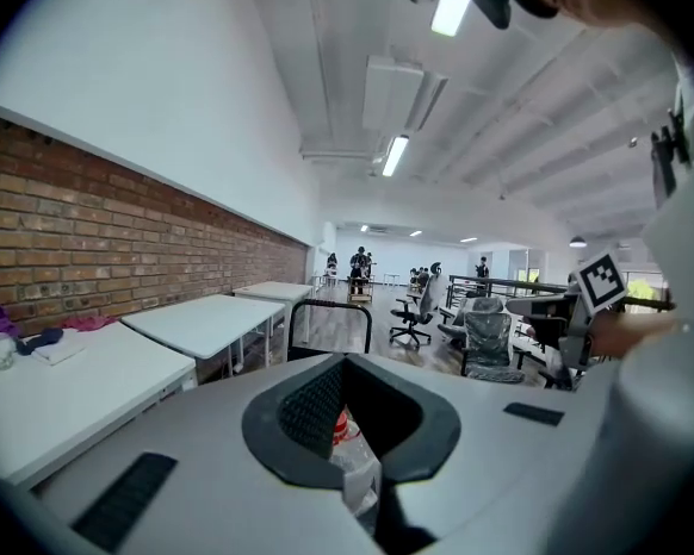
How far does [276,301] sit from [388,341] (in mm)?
1781

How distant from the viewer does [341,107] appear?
77.27 inches

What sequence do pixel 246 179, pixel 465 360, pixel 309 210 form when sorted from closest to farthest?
pixel 246 179 < pixel 465 360 < pixel 309 210

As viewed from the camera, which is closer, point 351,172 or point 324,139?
point 324,139

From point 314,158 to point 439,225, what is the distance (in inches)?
129.07

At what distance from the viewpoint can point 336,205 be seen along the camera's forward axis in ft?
13.755

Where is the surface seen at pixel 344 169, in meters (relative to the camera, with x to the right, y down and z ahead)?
(-0.060, -2.548, 3.824)

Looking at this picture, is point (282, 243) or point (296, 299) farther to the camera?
point (282, 243)

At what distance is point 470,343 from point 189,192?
2.650 m

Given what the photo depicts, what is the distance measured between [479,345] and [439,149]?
3426 millimetres

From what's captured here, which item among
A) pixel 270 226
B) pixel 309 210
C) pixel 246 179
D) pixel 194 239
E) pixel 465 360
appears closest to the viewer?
pixel 194 239

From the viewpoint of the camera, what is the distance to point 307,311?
88.22 inches

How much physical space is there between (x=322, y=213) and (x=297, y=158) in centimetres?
190.6

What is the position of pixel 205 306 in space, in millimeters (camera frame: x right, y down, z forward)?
(-869, 189, 930)

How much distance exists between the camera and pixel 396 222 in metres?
4.156

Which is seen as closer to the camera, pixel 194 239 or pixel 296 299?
pixel 194 239

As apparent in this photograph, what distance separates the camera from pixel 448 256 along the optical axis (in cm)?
523.6

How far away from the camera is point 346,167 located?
369.5 centimetres

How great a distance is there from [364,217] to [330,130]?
2173 mm

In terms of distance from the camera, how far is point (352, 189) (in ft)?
13.611

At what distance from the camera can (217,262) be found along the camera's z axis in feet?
4.053

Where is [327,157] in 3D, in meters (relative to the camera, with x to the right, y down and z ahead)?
(-0.316, -1.972, 2.592)

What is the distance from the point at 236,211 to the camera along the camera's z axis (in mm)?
1217
